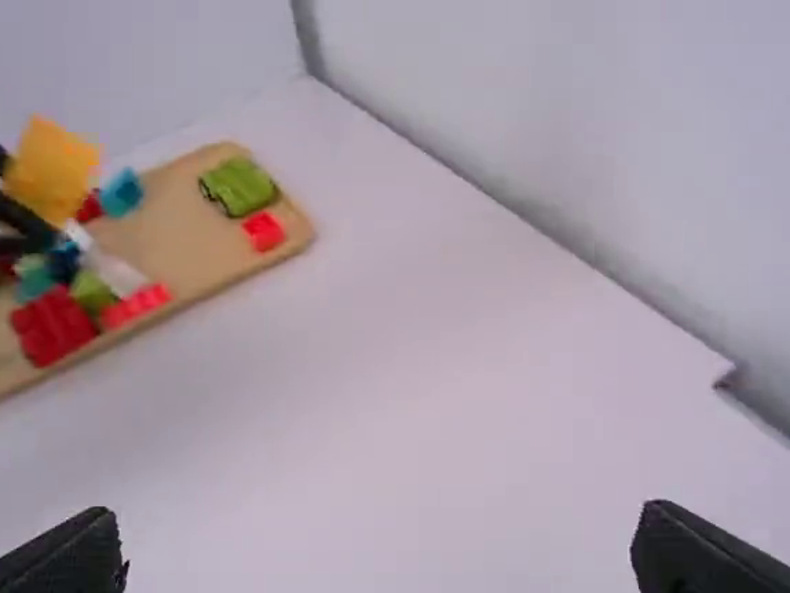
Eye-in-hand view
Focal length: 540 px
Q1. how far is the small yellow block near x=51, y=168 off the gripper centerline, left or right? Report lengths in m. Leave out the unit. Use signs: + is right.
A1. -0.155

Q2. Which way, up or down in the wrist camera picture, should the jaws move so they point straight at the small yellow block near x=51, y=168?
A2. up

